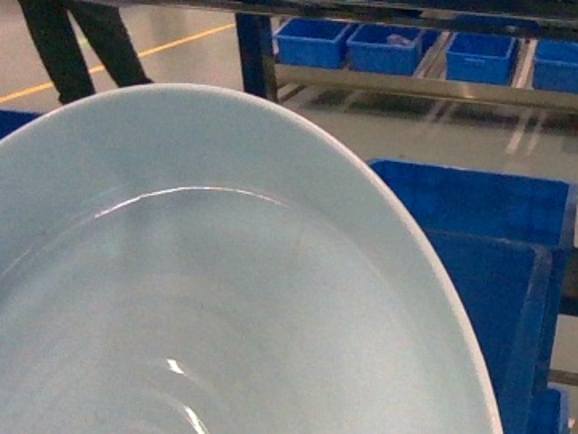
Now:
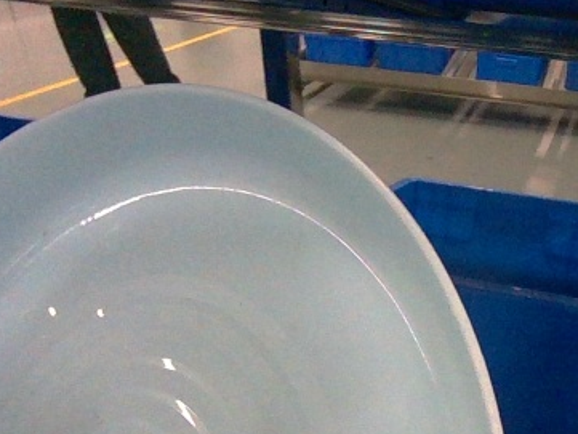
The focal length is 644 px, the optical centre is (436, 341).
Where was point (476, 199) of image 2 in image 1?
[440, 176]
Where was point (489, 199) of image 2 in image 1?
[451, 176]
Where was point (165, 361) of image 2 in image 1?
moved
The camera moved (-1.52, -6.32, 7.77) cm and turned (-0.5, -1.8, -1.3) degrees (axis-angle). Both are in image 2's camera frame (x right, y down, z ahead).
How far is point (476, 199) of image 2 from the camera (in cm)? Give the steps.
Same point in image 1: (440, 176)
Lens distortion: small
Corrected for the turn = (440, 176) rotated by (0.5, 1.8, 1.3) degrees = (464, 170)
Shift in y = 170 - 199 = -29 px
Pixels from centre = 170 - 341 = -171 px
Depth = (focal length * move down - pixels from centre * move ahead) / shift = (644 * (-6.32) - (-171) * 7.77) / (-29) = (-4070.08 - (-1328.67)) / (-29) = -2741.41 / (-29) = 94.5 cm
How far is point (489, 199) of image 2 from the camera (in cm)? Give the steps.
Same point in image 1: (451, 176)
Lens distortion: small
Corrected for the turn = (451, 176) rotated by (0.5, 1.8, 1.3) degrees = (475, 170)
Shift in y = 170 - 199 = -29 px
Pixels from centre = 170 - 341 = -171 px
Depth = (focal length * move down - pixels from centre * move ahead) / shift = (644 * (-6.32) - (-171) * 7.77) / (-29) = (-4070.08 - (-1328.67)) / (-29) = -2741.41 / (-29) = 94.5 cm
